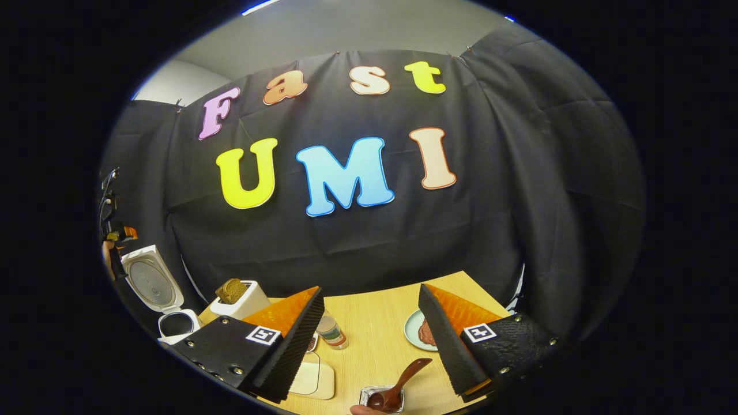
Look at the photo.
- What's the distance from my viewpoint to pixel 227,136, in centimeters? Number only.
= 64.5
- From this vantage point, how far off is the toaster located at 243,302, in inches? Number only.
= 15.6
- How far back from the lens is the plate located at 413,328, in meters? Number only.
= 0.404
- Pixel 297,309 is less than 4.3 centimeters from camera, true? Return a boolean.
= false
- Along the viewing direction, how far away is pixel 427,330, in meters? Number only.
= 0.372
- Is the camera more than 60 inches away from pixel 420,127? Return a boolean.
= false
